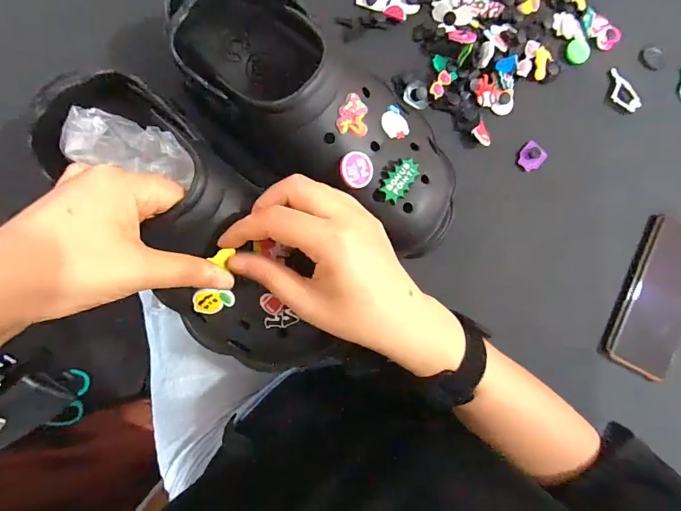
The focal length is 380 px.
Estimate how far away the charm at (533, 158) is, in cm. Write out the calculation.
Edge pixels: (541, 146), (519, 168)
Actual size ≈ 3.1 cm
Size in the image = √((541 - 519)² + (168 - 146)²) = 31 px
Distance from the camera = focal length × actual size / size in the image = 380 × 3.1 / 31 = 38.0 cm
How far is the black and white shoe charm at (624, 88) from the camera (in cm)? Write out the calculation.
Edge pixels: (609, 70), (640, 108)
Actual size ≈ 5.1 cm
Size in the image = √((640 - 609)² + (108 - 70)²) = 49 px
Distance from the camera = focal length × actual size / size in the image = 380 × 5.1 / 49 = 39.6 cm
